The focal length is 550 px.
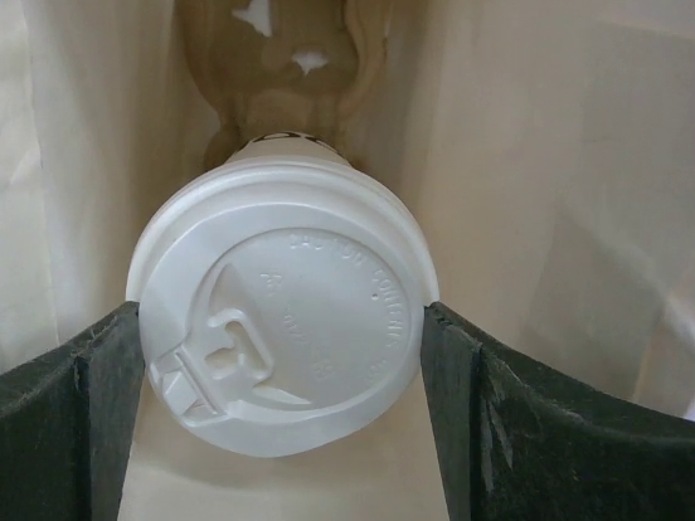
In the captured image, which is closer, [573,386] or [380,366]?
[573,386]

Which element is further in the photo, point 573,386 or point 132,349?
point 132,349

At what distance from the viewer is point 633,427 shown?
0.232 ft

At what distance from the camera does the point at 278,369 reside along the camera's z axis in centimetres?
15.2

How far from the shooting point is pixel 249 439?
15.3cm

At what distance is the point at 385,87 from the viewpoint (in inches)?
9.43

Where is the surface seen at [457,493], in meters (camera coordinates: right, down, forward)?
(0.023, 0.049, 0.118)

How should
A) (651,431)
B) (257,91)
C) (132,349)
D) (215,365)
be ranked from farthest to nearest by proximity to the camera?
(257,91), (215,365), (132,349), (651,431)

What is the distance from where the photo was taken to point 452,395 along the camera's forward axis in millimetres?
121

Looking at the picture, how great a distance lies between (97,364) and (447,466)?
79mm

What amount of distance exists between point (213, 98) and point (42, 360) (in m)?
0.164

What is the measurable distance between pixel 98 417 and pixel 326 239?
0.066 m

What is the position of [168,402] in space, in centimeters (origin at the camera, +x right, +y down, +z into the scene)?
(-4.9, 3.8, 14.4)

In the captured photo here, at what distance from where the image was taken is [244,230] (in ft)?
0.437

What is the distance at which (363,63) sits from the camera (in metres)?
0.237

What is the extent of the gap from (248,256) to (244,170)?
2.1 centimetres

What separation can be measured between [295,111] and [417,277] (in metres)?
0.125

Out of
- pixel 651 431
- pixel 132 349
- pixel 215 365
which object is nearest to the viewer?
pixel 651 431

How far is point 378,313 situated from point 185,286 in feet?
0.166

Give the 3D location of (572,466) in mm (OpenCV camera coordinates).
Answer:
(28, 26, 72)

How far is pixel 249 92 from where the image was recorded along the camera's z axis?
9.19 inches

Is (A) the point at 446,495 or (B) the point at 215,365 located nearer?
(A) the point at 446,495

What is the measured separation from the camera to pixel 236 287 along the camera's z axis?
14.0 cm
